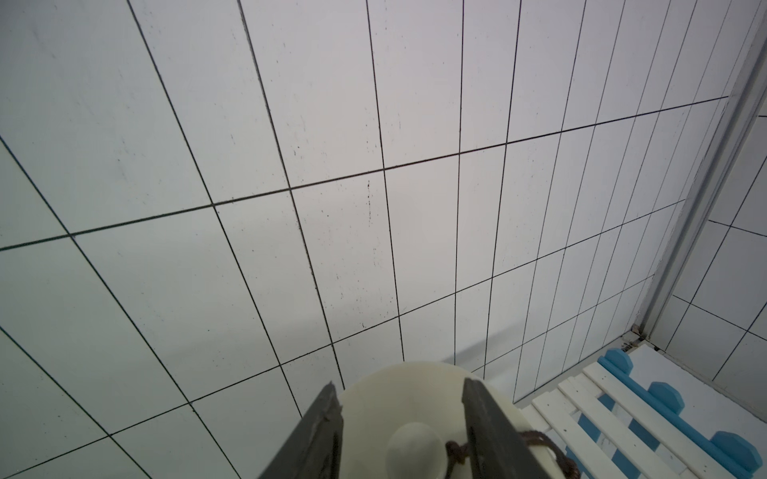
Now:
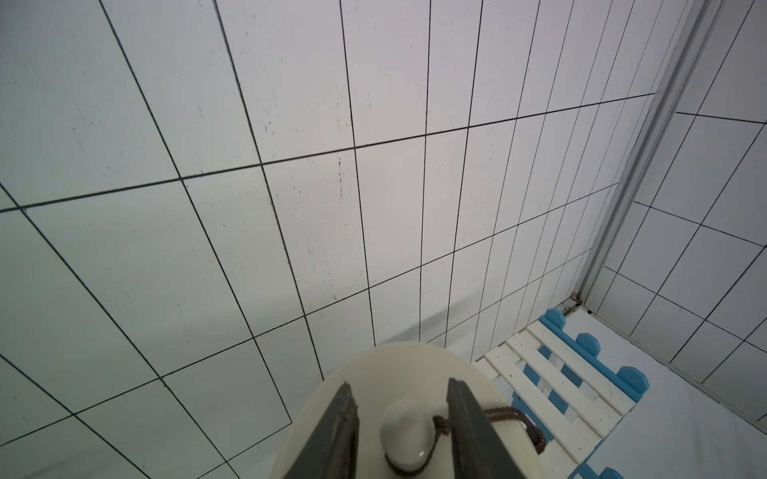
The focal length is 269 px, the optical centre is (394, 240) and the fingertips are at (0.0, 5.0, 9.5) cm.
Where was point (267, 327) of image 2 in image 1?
[294, 355]
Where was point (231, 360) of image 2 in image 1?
[258, 388]
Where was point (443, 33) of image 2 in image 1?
[477, 46]
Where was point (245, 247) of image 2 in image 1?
[273, 272]
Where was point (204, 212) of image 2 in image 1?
[234, 238]
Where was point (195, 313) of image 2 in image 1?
[224, 338]
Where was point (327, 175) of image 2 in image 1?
[356, 198]
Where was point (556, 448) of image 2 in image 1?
out of view
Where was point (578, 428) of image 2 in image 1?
out of view
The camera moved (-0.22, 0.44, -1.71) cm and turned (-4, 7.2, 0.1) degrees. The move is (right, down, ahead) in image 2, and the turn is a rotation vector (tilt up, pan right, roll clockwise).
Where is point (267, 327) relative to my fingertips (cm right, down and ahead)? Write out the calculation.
In image 1: (294, 355)
Lens distortion: small, but non-square pixels can throw off triangulation
Depth by eye ≈ 27.4 cm
Right of the camera ≈ -13.0 cm
Down from the camera ≈ 8.4 cm
Offset = (right, down, depth) − fingertips = (-13.0, 8.4, 27.4) − (0.0, 5.0, 9.5) = (-13.0, 3.4, 17.9) cm
Is that point where the fingertips would close? no
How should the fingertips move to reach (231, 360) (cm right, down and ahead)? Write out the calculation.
In image 1: (258, 388)
Lens distortion: small, but non-square pixels can throw off triangulation
Depth by eye ≈ 27.0 cm
Right of the camera ≈ -16.4 cm
Down from the camera ≈ 11.4 cm
Offset = (right, down, depth) − fingertips = (-16.4, 11.4, 27.0) − (0.0, 5.0, 9.5) = (-16.4, 6.4, 17.5) cm
Is that point where the fingertips would close? no
